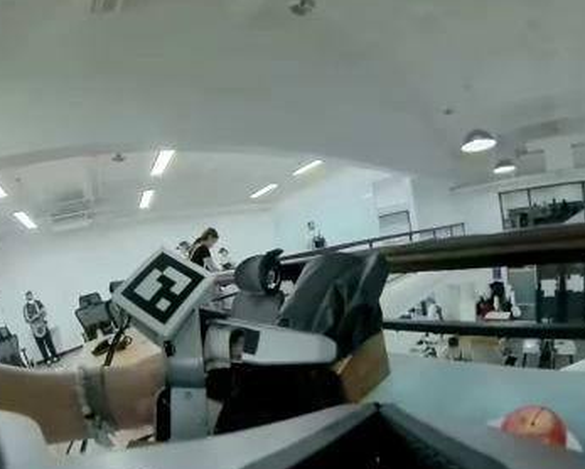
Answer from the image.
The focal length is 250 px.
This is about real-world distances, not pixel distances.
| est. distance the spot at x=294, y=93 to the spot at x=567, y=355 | 5935 mm. |
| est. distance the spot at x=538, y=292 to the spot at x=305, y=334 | 7296 mm. |
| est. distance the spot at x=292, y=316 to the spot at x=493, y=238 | 455 mm. |
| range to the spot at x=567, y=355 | 2364 mm. |
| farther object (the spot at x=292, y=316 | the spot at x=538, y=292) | The spot at x=538, y=292. |
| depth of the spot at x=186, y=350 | 178 mm. |
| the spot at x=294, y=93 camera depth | 2812 mm. |
